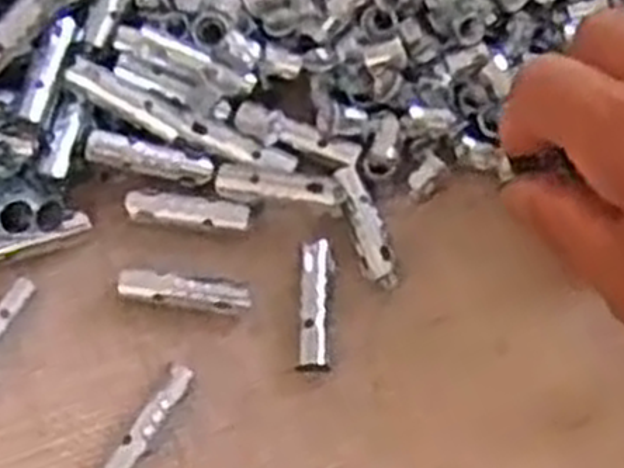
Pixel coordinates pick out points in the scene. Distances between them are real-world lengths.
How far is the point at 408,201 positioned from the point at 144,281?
0.277 feet

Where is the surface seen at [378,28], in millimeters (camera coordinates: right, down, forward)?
(21, -66, 360)

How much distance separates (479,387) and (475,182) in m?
0.065

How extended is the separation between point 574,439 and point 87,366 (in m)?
0.139

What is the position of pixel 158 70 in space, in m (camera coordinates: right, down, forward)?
(-0.048, -0.051, 0.353)

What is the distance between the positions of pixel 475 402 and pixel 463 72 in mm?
101

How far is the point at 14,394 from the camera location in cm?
32.5

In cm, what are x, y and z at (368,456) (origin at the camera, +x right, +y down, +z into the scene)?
(1.6, 6.2, 31.6)

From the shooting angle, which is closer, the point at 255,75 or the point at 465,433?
the point at 465,433

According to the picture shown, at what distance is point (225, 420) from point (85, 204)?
0.274ft

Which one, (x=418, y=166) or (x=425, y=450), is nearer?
(x=425, y=450)

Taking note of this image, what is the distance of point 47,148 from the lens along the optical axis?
34.3cm

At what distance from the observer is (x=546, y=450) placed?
1.015 feet

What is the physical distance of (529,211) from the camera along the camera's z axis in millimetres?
335

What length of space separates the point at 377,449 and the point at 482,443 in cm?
2.9

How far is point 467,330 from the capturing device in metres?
0.332

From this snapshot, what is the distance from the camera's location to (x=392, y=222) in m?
0.349

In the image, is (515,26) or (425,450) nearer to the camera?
(425,450)

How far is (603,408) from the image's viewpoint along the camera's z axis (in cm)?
31.3

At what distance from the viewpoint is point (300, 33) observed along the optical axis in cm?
35.0

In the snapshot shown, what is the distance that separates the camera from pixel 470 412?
0.319 m
